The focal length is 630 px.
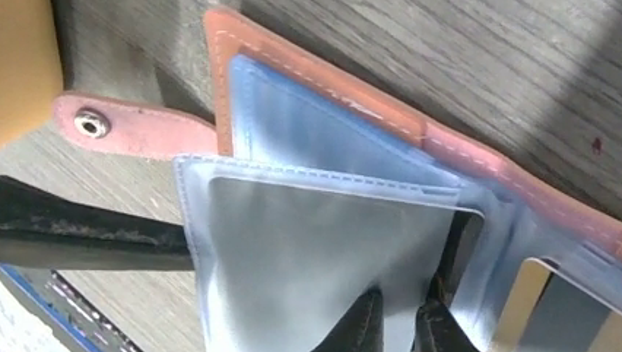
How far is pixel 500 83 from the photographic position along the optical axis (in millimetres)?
109

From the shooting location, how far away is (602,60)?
0.308 ft

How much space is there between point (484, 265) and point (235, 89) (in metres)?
0.068

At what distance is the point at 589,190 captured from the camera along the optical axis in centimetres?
10.7

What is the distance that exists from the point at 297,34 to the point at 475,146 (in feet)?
0.154

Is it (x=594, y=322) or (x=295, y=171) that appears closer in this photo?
(x=594, y=322)

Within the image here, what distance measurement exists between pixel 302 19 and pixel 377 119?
0.027 metres

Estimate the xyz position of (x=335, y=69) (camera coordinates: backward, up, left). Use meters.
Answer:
(-0.133, 0.022, -0.005)

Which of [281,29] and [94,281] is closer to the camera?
[281,29]

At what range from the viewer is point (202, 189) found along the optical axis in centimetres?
13.3

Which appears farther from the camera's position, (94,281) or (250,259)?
(94,281)

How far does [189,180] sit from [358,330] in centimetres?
4.6

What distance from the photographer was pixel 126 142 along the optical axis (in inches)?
7.59

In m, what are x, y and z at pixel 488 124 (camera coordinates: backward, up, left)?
(-0.116, 0.010, -0.033)

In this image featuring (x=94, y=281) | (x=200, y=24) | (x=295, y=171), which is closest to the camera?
(x=295, y=171)

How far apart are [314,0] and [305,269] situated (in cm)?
5.8

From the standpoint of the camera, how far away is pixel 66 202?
0.444 ft

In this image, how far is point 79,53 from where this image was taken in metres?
0.213

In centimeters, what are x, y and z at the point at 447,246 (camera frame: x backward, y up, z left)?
(-12.7, -1.4, -2.8)

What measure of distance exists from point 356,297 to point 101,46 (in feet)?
0.366

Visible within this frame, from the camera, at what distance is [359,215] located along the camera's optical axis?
13.1 centimetres

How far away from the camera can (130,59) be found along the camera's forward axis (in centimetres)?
19.4

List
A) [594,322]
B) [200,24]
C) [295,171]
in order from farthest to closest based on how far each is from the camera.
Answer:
[200,24] > [295,171] > [594,322]
